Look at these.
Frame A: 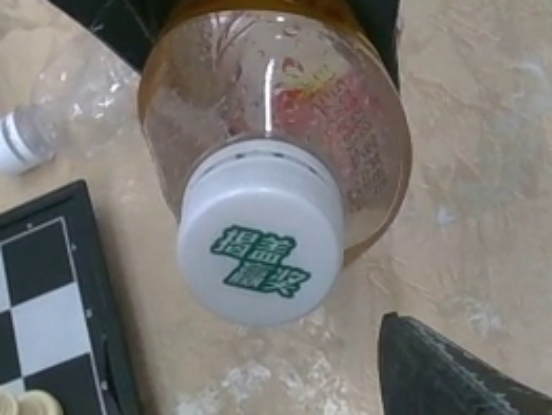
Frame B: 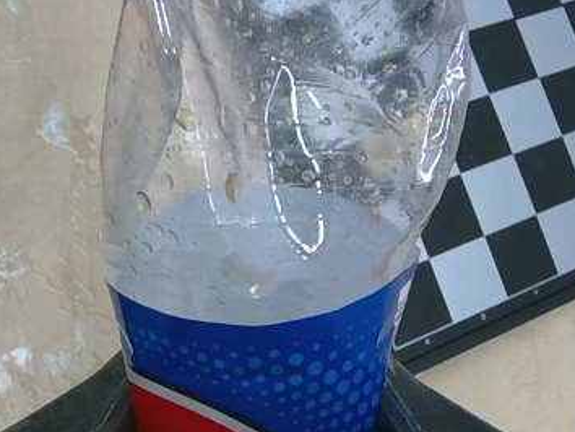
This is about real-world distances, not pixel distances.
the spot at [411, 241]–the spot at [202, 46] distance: 4.2 centimeters
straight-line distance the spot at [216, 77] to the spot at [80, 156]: 24.6 centimeters
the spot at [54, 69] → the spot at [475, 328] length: 24.9 centimeters
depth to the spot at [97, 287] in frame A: 37.6 centimeters
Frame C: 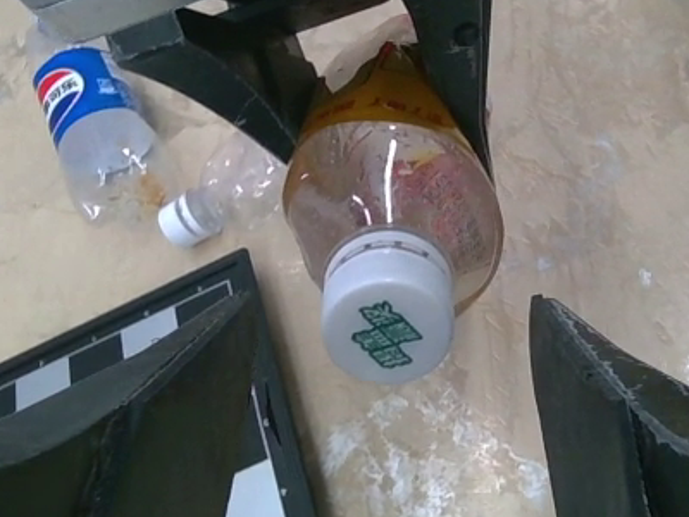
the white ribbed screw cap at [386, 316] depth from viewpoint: 14.6 centimeters
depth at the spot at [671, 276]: 32.9 centimeters
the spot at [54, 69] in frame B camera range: 31.5 centimeters
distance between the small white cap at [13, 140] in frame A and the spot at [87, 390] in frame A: 13.6 centimeters
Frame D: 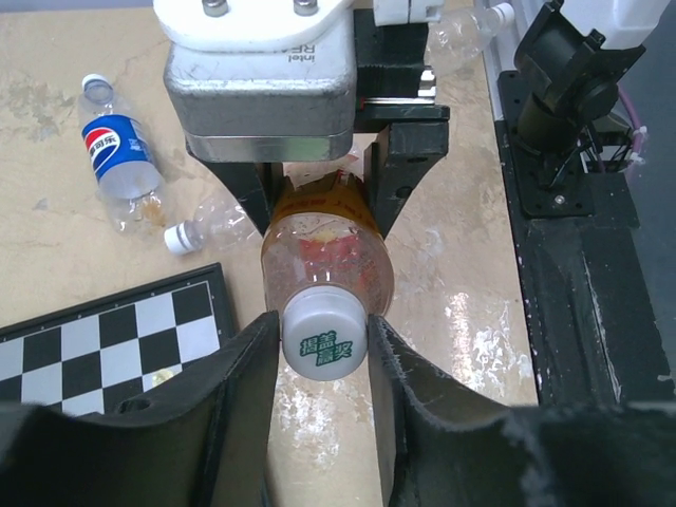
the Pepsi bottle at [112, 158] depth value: 41.7 centimeters
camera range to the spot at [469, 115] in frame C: 20.6 centimeters
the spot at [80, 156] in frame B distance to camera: 31.1 centimeters
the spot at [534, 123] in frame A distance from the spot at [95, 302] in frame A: 21.3 centimeters
